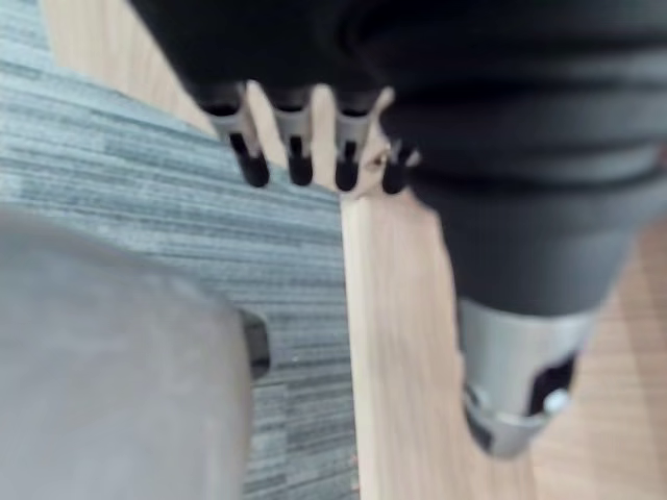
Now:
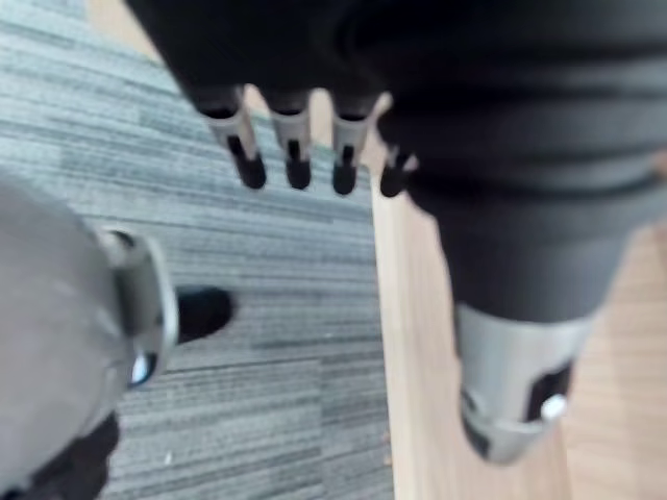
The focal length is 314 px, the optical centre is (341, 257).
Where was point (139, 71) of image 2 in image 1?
[106, 100]
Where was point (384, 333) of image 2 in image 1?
[352, 355]
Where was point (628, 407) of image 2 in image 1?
[589, 425]
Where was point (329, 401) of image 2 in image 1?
[295, 427]
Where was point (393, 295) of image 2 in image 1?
[361, 317]
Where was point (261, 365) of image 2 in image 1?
hidden
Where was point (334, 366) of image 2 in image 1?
[300, 390]
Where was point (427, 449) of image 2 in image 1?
[394, 472]
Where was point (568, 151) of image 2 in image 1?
on the gripper
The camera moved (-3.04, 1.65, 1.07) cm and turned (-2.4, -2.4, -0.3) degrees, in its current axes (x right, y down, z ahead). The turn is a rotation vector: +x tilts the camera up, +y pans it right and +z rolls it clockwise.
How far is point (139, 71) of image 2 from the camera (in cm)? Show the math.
Same point in image 1: (106, 100)
Lens distortion: small
With the camera's turn undone = (106, 100) rotated by (2.4, 2.4, 0.3) degrees = (122, 87)
Parallax in x = 122 - 139 = -17 px
Pixels from centre = 122 - 341 = -219 px
Depth = (focal length * move right - pixels from centre * move ahead) / parallax = (314 * (-3.04) - (-219) * 1.07) / (-17) = (-954.56 - (-234.33)) / (-17) = -720.23 / (-17) = 42.4 cm
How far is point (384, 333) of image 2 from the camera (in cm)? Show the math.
Same point in image 1: (352, 355)
Lens distortion: small
With the camera's turn undone = (352, 355) rotated by (2.4, 2.4, 0.3) degrees = (365, 341)
Parallax in x = 365 - 384 = -19 px
Pixels from centre = 365 - 341 = 24 px
Depth = (focal length * move right - pixels from centre * move ahead) / parallax = (314 * (-3.04) - 24 * 1.07) / (-19) = (-954.56 - 25.68) / (-19) = -980.24 / (-19) = 51.6 cm
